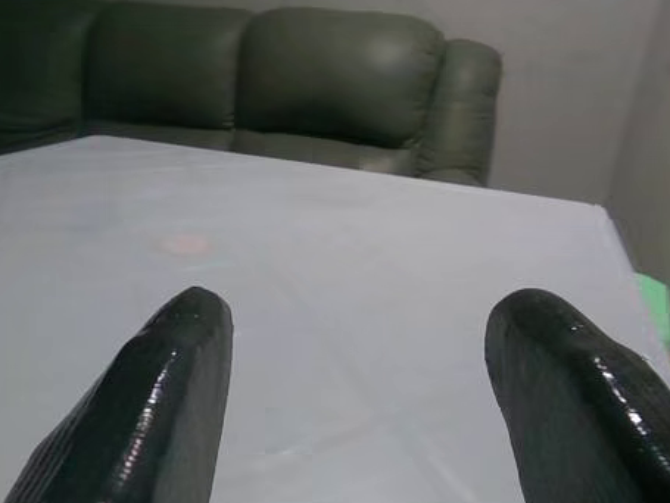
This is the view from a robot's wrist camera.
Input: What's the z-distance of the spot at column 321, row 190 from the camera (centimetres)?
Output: 79.5 centimetres.
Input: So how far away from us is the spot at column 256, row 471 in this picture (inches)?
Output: 9.7 inches.
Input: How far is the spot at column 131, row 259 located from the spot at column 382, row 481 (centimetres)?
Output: 29.4 centimetres.
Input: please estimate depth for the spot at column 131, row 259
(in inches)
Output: 18.3 inches.
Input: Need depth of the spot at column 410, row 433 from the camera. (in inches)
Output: 11.2 inches.
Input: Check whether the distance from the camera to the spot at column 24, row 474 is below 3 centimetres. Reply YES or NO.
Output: NO.
